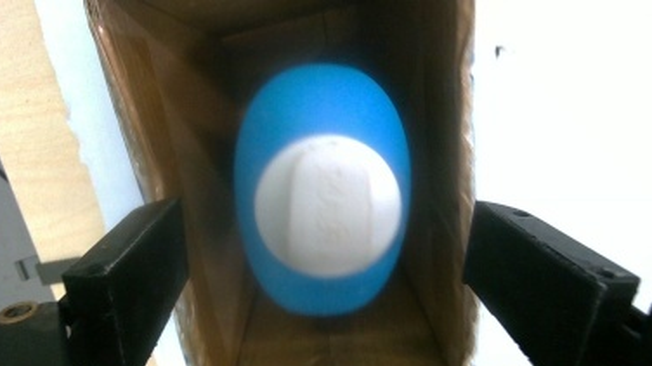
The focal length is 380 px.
- Ignore everything else; how wide is the white cap? Use mm. Roughly is fine.
- 32 mm
